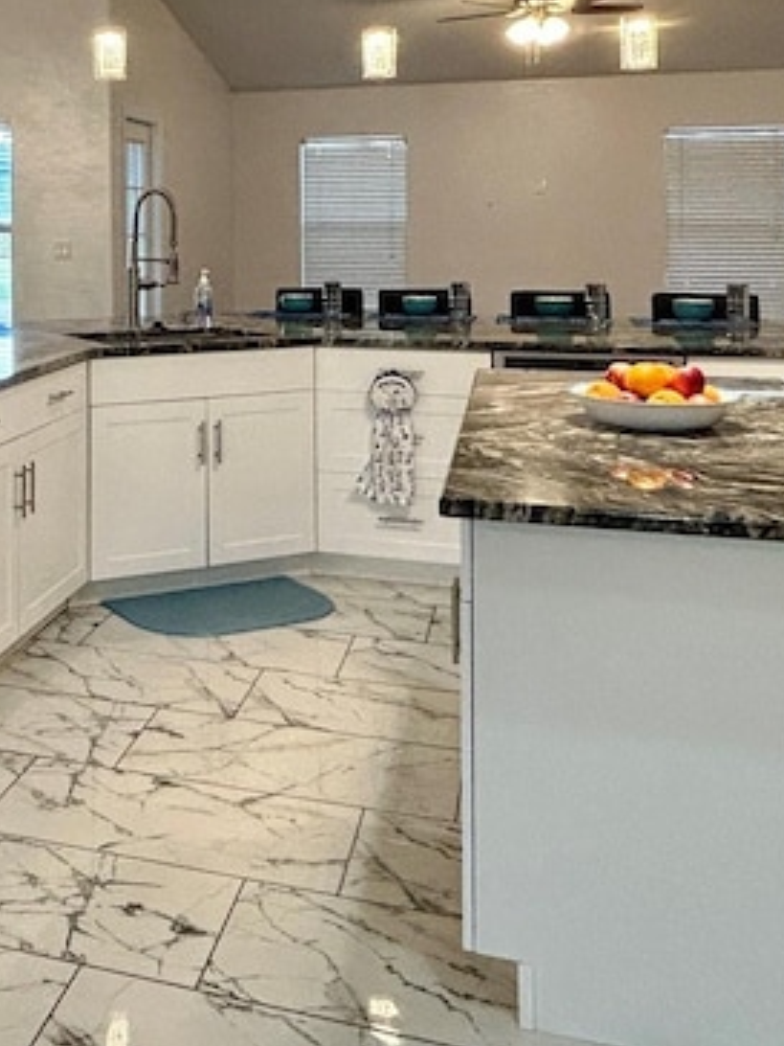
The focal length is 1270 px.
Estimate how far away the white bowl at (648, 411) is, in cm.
233.8
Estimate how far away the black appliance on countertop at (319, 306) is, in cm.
519.5
